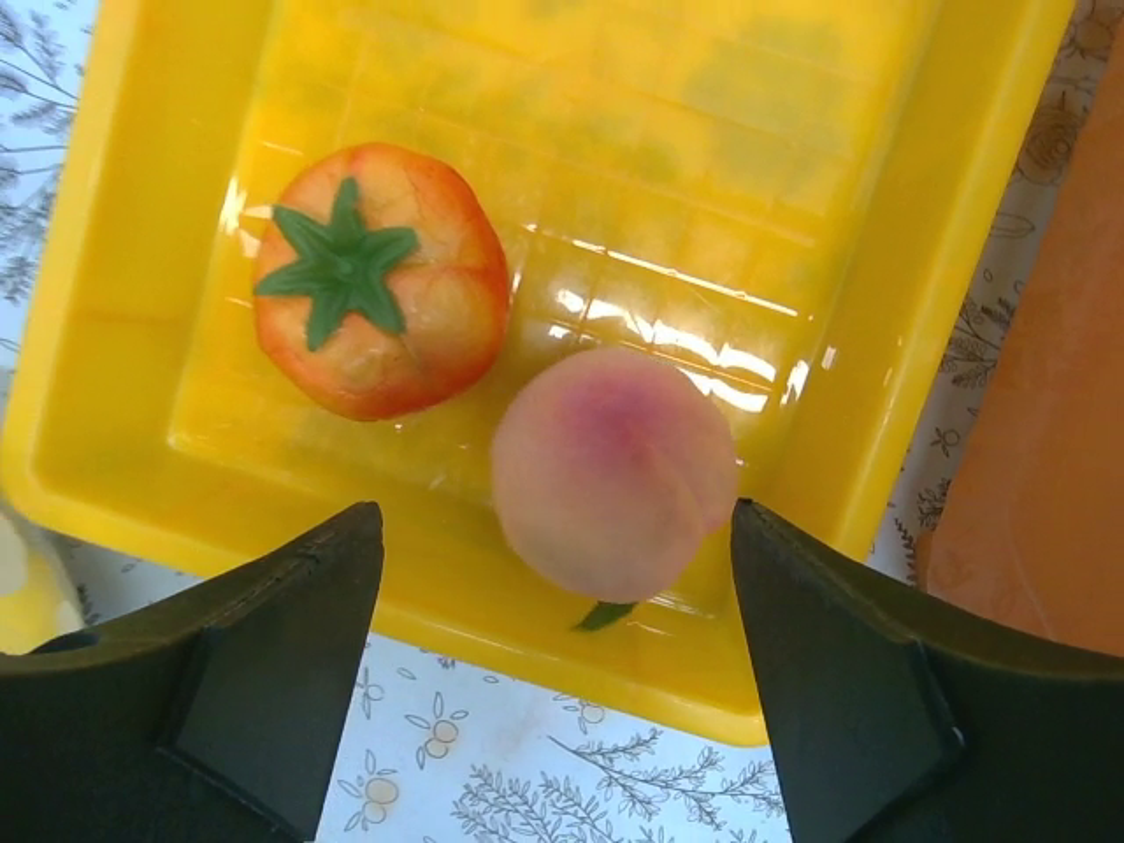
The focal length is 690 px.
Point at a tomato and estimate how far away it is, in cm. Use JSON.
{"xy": [380, 271], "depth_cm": 18.2}
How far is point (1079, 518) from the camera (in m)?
0.163
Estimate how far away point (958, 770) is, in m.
0.063
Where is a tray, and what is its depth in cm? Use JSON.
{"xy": [747, 192], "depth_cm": 24.1}
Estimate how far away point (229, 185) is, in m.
0.243
